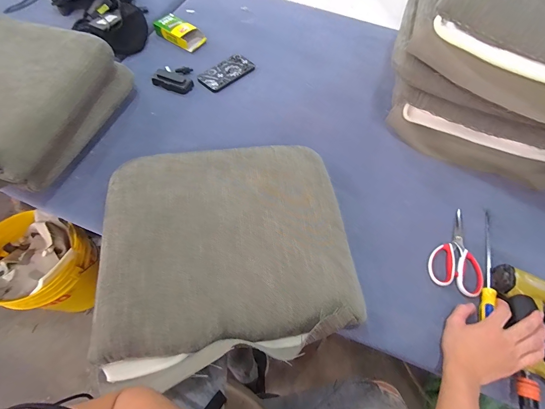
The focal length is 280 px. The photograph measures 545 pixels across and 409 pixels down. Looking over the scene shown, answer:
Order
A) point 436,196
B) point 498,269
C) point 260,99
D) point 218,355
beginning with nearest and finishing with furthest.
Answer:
point 218,355 < point 498,269 < point 436,196 < point 260,99

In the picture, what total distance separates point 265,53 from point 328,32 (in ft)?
0.754

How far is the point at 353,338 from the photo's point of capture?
497 millimetres

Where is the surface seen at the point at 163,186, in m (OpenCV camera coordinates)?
(-0.204, -0.033, 0.521)

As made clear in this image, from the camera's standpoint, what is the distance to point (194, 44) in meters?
0.815

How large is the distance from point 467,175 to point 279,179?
478mm

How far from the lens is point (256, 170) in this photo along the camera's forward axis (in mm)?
561

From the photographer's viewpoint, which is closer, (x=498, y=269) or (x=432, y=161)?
(x=498, y=269)

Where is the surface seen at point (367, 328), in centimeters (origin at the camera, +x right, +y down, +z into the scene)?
(16.9, 22.1, 49.6)

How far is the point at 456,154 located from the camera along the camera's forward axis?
69.6 centimetres

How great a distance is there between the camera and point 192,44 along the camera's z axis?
81.1cm

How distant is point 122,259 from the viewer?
45.7 centimetres

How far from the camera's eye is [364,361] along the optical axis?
1.133m

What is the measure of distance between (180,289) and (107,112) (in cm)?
44.2

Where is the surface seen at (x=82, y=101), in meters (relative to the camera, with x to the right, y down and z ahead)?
(-0.380, -0.207, 0.559)

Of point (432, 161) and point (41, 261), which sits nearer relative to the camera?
point (432, 161)

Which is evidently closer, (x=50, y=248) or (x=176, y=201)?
(x=176, y=201)

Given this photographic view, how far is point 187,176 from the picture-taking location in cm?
53.7

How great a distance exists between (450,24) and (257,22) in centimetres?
58.9

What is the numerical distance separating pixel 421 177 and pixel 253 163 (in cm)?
41.1

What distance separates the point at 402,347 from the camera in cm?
49.2

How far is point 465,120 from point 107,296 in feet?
2.609

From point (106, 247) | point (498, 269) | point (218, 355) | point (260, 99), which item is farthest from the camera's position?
point (260, 99)
